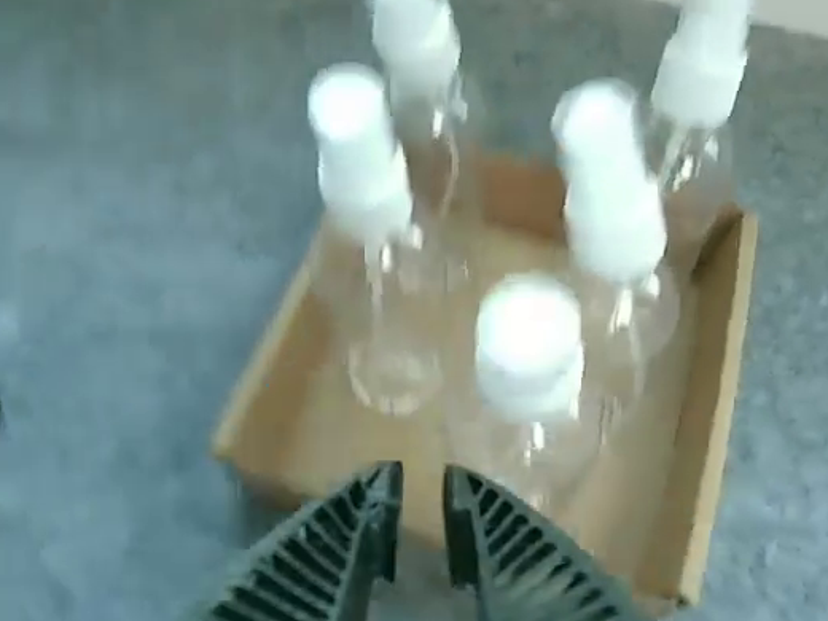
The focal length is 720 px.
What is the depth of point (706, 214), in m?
0.236
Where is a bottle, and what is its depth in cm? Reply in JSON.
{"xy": [381, 281], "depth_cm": 20.9}
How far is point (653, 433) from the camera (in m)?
0.268
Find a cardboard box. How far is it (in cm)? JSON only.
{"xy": [296, 432], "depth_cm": 26.3}
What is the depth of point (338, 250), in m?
0.203
